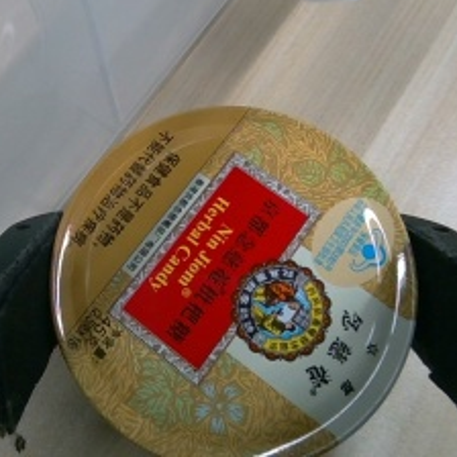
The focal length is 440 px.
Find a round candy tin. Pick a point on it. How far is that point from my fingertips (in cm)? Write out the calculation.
Where the fingertips would meet: pixel (223, 241), depth ≈ 11.4 cm
Round candy tin: pixel (235, 288), depth ≈ 7.8 cm
Forward = object depth - fingertip depth = 7.8 - 11.4 = -3.6 cm
Right of the fingertips ≈ -0.1 cm
Down from the fingertips ≈ 0.6 cm
Total distance = √(forward² + right² + down²) = √((-3.6)² + (-0.1)² + 0.6²) = 3.7 cm
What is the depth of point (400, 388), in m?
0.113
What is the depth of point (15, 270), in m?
0.073
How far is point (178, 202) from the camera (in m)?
0.081
